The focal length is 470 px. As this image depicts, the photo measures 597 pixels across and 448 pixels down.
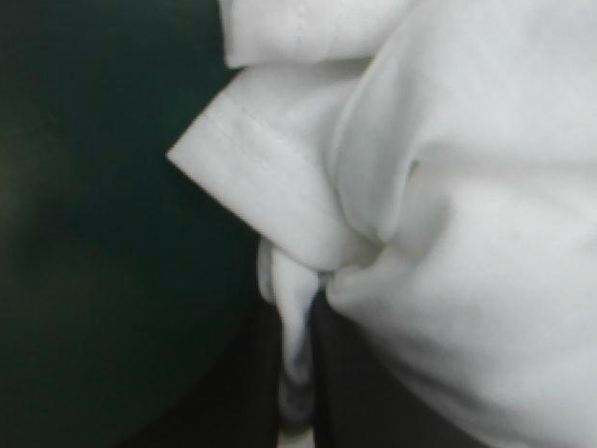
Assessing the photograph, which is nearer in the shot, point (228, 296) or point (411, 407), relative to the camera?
point (411, 407)

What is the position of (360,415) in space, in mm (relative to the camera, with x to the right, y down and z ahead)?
(9, 27, 69)

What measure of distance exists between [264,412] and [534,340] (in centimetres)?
4.6

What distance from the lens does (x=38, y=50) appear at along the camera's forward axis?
8.9 cm

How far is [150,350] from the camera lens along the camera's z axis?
0.122 metres

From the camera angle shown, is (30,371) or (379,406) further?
(30,371)

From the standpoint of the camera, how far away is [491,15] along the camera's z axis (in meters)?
0.077

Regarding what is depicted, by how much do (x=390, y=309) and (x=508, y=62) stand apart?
48 millimetres

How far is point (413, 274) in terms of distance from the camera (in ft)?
0.278

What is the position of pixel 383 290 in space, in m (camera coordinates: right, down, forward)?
(0.016, 0.012, 0.089)

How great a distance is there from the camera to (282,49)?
0.275 ft

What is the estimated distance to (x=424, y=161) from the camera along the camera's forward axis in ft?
0.272

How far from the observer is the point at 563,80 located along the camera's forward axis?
0.255ft

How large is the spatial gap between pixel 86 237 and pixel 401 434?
0.256 ft

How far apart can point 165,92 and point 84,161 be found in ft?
0.075

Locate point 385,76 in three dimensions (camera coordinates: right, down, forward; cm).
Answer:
(1.5, -2.6, 8.2)

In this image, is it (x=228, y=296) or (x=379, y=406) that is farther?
(x=228, y=296)

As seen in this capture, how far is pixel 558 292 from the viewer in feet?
0.260

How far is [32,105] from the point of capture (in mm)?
93

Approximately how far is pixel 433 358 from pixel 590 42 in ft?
0.197

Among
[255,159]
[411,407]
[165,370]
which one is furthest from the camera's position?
[165,370]

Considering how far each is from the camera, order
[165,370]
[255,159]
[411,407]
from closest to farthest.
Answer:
[411,407]
[255,159]
[165,370]
